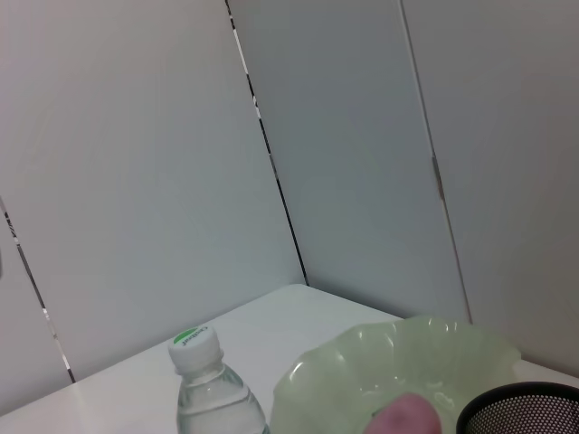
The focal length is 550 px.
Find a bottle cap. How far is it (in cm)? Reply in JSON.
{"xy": [194, 348], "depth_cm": 34.8}
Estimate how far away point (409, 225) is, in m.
0.644
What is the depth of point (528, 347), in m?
0.542
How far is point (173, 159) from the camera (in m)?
0.848
